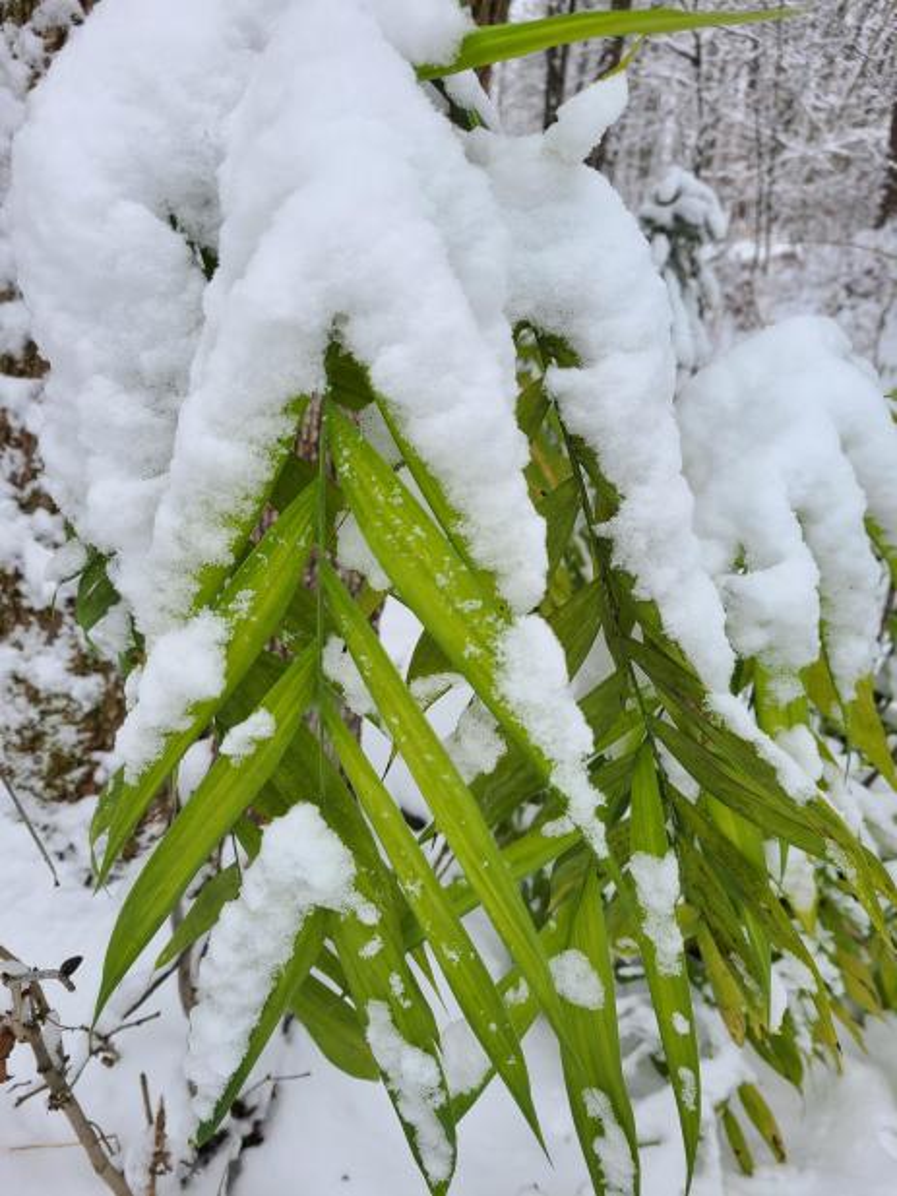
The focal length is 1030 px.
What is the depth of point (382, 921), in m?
0.66
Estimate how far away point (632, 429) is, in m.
0.74
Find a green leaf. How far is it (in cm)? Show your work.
Location: (446, 797)
Endpoints: (322, 568), (562, 1034)
Apparent size = sqrt((562 - 322)^2 + (1034 - 568)^2) = 524 px
Physical size ≈ 30.0 cm
Depth = focal length * physical size / apparent size = 1030 * 30.0 / 524 = 59.0 cm
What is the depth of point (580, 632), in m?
0.85
